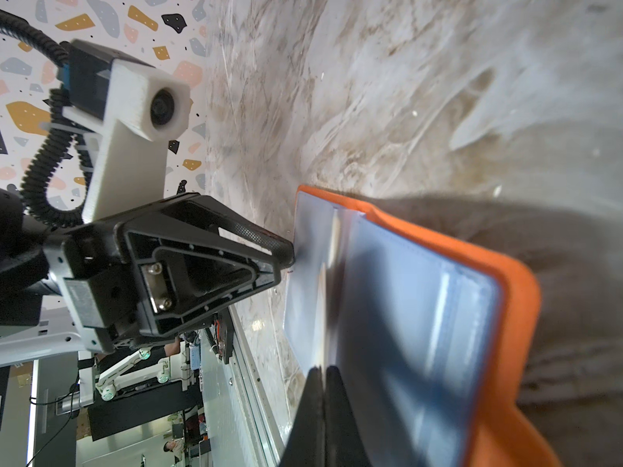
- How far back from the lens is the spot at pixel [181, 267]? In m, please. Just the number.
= 0.157
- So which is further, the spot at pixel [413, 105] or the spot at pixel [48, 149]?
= spot at pixel [48, 149]
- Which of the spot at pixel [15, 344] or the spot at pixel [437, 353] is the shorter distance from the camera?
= spot at pixel [437, 353]
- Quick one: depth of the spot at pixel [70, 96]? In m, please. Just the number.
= 0.140
